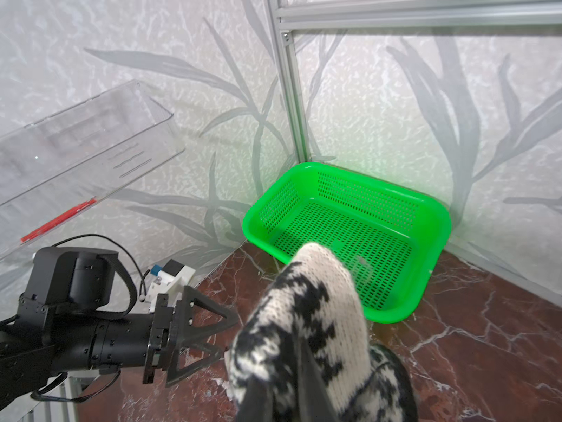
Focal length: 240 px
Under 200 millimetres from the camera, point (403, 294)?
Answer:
No.
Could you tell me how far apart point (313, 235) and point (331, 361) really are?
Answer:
496 millimetres.
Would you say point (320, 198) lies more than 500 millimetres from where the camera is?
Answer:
Yes.
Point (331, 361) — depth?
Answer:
87 millimetres.
